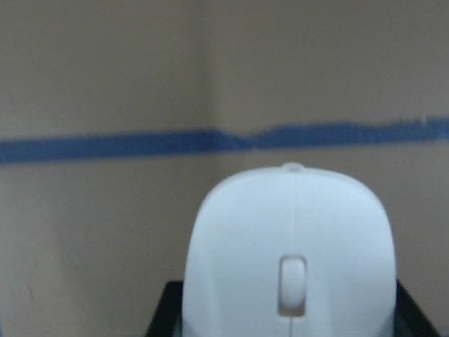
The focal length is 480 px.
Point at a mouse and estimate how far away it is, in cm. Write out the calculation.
Pixel: (289, 293)
Opposite edges: (185, 270), (395, 270)
Size in the image = 395 − 185 = 210 px
True size ≈ 5.8 cm
Depth = focal length × true size ÷ size in the image = 480 × 5.8 ÷ 210 = 13.3 cm
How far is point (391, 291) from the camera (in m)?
0.134
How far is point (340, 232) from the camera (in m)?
0.133
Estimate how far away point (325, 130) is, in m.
0.198
